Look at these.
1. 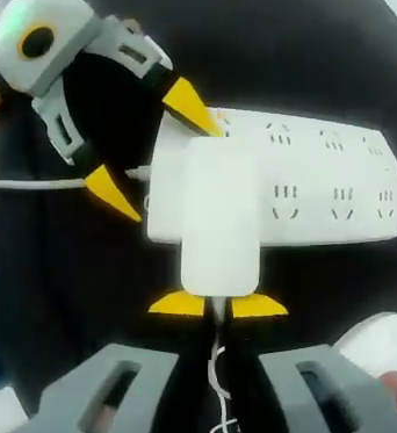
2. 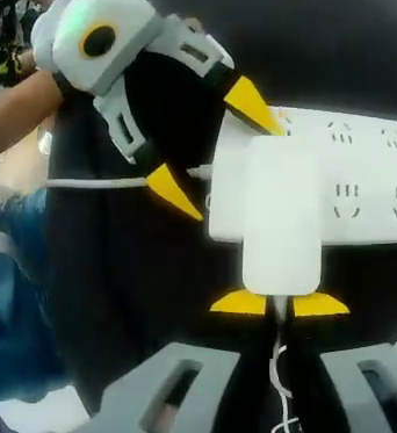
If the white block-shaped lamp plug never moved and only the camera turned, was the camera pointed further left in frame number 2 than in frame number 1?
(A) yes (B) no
(A)
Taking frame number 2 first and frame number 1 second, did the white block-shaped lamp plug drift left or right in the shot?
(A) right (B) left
(B)
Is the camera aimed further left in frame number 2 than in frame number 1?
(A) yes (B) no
(A)
